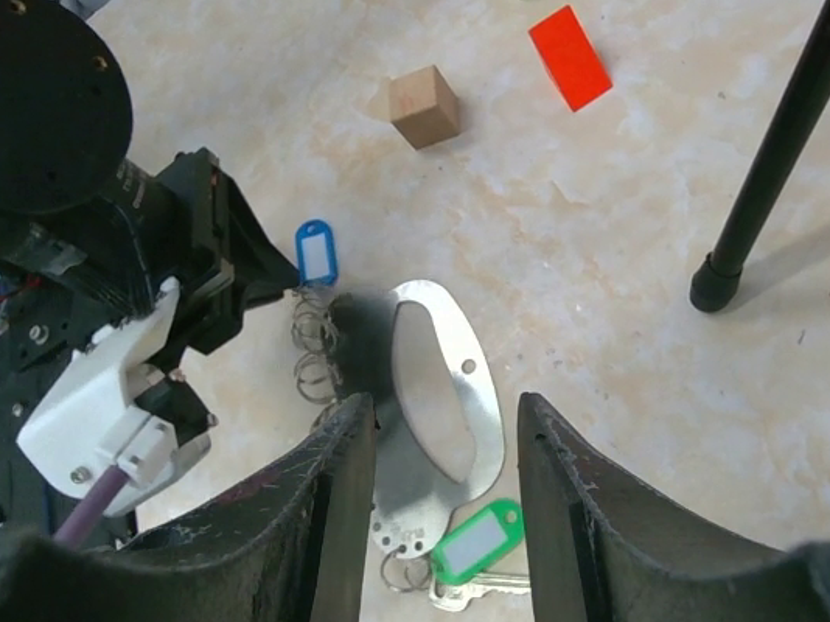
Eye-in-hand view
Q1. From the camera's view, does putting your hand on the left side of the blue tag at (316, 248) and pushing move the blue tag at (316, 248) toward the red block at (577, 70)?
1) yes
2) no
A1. 1) yes

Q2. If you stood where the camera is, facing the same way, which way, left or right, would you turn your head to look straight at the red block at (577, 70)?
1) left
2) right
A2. 2) right

